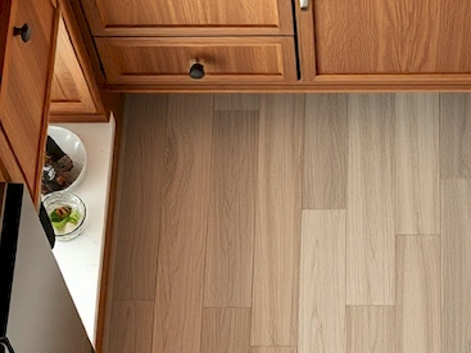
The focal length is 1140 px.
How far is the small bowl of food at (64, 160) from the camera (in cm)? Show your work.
Edge pixels: (56, 126), (50, 194)
True size ≈ 19.3 cm
Apparent size = √((56 − 50)² + (194 − 126)²) = 68 px
Distance from the camera = focal length × true size ÷ apparent size = 1140 × 19.3 ÷ 68 = 323.6 cm
